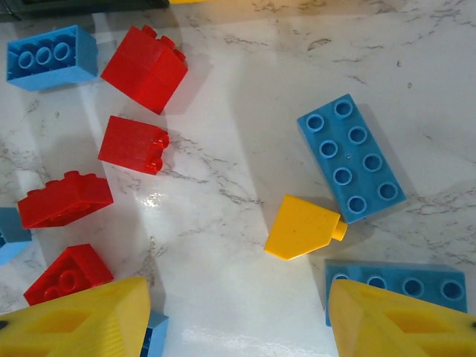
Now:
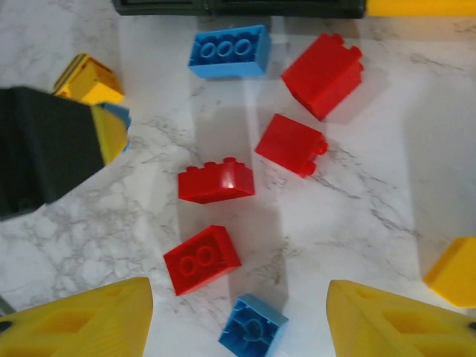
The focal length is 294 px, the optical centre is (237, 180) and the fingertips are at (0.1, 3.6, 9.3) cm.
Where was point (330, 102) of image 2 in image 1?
[160, 94]
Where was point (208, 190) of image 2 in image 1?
[56, 211]
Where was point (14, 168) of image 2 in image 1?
out of view
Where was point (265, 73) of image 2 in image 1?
[96, 75]
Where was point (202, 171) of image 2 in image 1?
[44, 192]
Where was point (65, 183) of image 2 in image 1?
out of view
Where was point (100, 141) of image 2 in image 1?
out of view
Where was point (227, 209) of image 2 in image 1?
[90, 224]
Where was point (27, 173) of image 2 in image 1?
out of view
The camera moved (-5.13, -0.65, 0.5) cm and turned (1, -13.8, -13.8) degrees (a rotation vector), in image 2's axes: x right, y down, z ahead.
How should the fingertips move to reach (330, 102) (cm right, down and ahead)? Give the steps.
Match in image 1: (160, 94)
Lens distortion: small
Without the rotation = (160, 94) rotated by (-1, 13.8, 13.8) degrees = (253, 95)
Parallax in x = 253 - 330 = -77 px
Pixels from centre = 253 - 237 = 16 px
Depth = (focal length * move right - pixels from centre * move ahead) / parallax = (294 * (-5.13) - 16 * 0.5) / (-77) = (-1508.22 - 8) / (-77) = -1516.22 / (-77) = 19.7 cm
Right of the camera = (x - centre x) * depth / focal length = (330 - 237) * 19.7 / 294 = 6.2 cm
Down from the camera = (y - centre y) * depth / focal length = (102 - 180) * 19.7 / 294 = -5.2 cm
Offset = (right, down, depth) - fingertips = (6.2, -5.2, 19.7) - (0.1, 3.6, 9.3) = (6.1, -8.8, 10.4) cm
Between the fingers? no
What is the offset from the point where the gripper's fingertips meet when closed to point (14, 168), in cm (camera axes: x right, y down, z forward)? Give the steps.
Match in image 1: out of view, so can't triangulate
Estimated depth ~ 14.0 cm
Right of the camera ~ -10.8 cm
Down from the camera ~ -0.6 cm
Offset = (right, down, depth) - fingertips = (-10.8, -0.6, 14.0) - (0.1, 3.6, 9.3) = (-10.9, -4.2, 4.7) cm
Between the fingers? no
